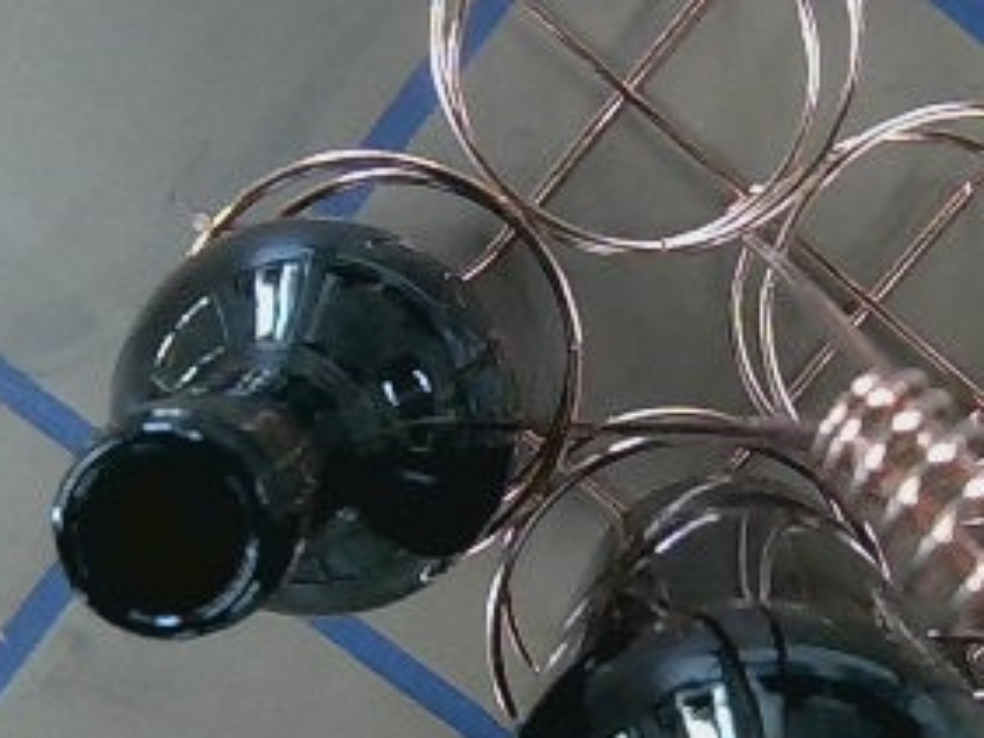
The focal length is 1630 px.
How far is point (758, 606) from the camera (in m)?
0.21
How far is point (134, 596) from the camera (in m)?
0.20
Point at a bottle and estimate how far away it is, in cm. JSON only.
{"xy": [306, 452], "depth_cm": 21.7}
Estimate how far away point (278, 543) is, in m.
0.20
